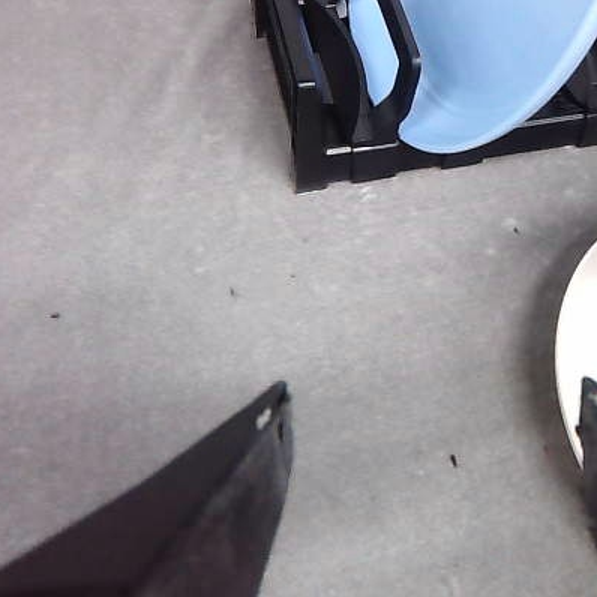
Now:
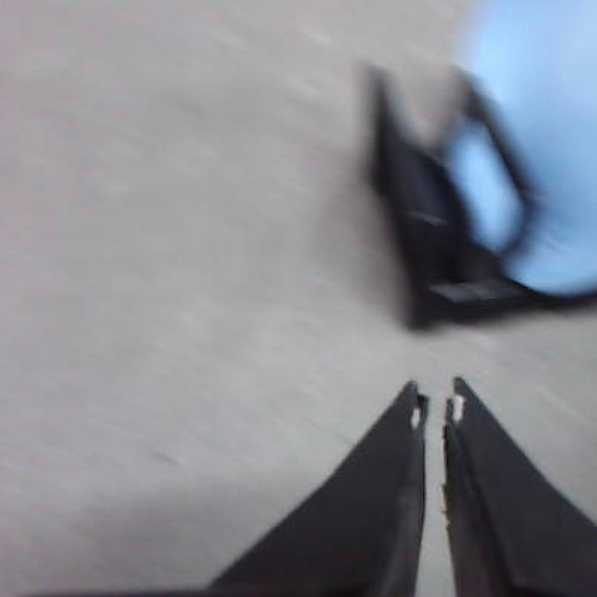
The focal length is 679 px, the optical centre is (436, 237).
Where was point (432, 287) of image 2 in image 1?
[316, 145]
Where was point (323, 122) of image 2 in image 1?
out of view
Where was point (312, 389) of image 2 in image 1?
[197, 244]
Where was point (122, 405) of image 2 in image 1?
[1, 264]
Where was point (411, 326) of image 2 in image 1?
[295, 181]
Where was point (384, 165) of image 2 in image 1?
[265, 7]
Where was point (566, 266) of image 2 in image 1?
[446, 124]
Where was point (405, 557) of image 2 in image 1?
on the gripper
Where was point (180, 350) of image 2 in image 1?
[57, 207]
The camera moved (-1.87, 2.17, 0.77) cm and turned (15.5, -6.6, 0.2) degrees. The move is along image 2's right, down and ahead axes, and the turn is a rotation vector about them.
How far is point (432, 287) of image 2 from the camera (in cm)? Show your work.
In image 1: (316, 145)
Lens distortion: small
With the camera's turn undone = (316, 145) rotated by (-15.5, 6.6, -0.2) degrees = (396, 330)
Shift in y = 330 - 287 = 43 px
Pixels from centre = 330 - 237 = 93 px
Depth = (focal length * move down - pixels from centre * move ahead) / shift = (679 * 2.17 - 93 * 0.77) / 43 = (1473.43 - 71.61) / 43 = 1401.82 / 43 = 32.6 cm
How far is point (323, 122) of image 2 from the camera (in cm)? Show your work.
In image 1: out of view, so can't triangulate
Depth by eye ~ 46.0 cm
